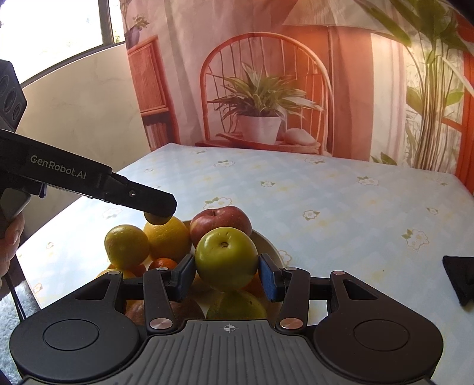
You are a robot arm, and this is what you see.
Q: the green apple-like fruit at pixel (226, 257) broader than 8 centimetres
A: No.
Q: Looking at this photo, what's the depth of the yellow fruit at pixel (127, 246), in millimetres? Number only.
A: 190
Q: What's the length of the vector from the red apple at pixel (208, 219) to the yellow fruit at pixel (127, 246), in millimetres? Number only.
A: 83
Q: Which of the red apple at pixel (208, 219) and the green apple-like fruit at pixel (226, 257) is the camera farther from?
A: red apple
